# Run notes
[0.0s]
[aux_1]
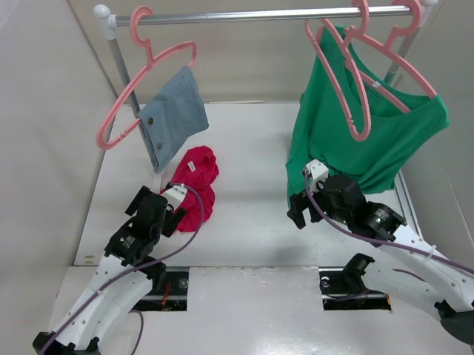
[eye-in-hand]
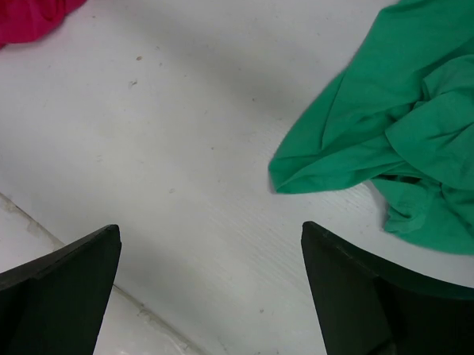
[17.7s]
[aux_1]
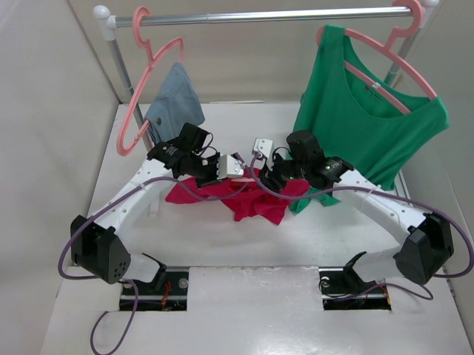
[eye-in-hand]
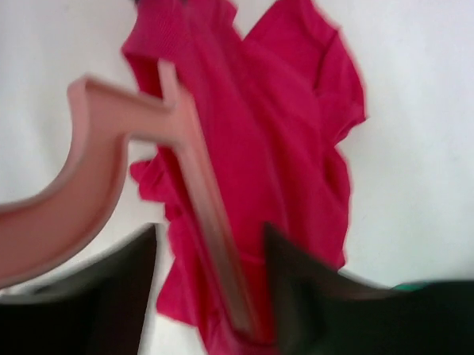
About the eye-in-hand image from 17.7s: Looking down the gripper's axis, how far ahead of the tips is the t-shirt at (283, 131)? 13.7 cm
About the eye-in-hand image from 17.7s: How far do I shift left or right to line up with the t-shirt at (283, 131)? 6.1 cm to the right
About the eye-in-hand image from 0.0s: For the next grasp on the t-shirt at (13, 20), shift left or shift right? left
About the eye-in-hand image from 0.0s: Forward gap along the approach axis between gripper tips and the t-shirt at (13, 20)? 26.8 cm
